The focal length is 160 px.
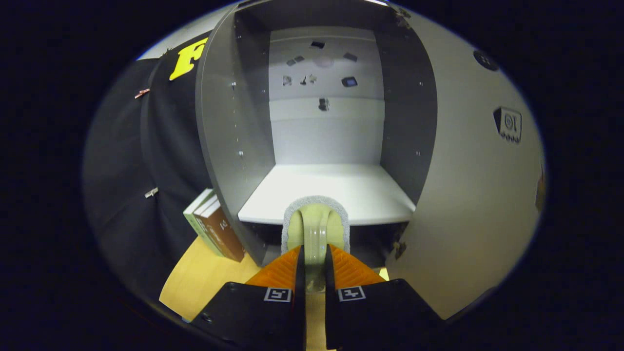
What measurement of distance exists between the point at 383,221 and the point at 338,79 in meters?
0.440

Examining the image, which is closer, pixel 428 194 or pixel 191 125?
pixel 428 194

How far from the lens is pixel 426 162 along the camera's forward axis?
0.237m

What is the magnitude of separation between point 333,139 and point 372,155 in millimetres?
140

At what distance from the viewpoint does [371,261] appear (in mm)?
372

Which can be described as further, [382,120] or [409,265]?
[382,120]

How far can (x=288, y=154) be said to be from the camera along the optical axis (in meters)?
0.502

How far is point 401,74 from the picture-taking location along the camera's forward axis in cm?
24.4

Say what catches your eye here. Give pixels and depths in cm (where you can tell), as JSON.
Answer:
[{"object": "light-grey cabinet door", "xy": [468, 195]}, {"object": "light wooden worktop", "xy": [204, 278], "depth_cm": 37.7}, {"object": "grey fuzzy scouring backing", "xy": [315, 200]}]

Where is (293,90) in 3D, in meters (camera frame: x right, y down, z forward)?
(-0.067, -0.307, 0.393)

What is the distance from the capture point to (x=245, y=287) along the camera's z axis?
6.7 cm

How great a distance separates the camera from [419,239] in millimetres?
222

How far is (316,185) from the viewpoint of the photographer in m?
0.380

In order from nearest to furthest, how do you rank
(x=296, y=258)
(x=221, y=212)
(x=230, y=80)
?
(x=296, y=258) → (x=230, y=80) → (x=221, y=212)

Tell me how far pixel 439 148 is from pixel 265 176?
1.333ft

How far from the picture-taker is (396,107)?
0.326 metres

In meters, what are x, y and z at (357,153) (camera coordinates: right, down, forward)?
(0.131, -0.103, 0.491)

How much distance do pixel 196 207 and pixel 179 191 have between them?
543 mm
